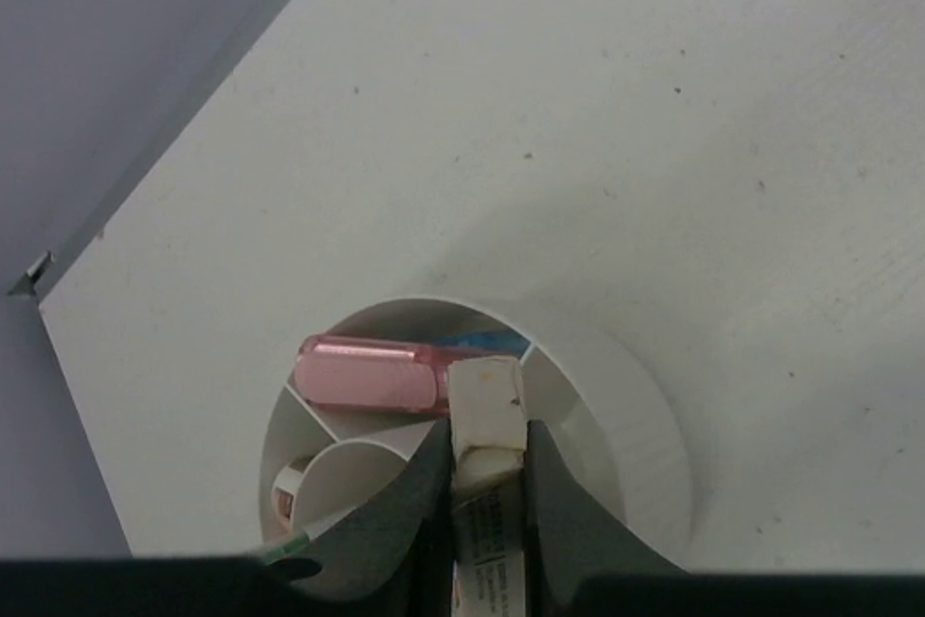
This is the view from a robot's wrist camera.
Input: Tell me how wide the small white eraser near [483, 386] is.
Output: ~0.013 m.
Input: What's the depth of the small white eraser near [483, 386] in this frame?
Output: ~0.133 m.
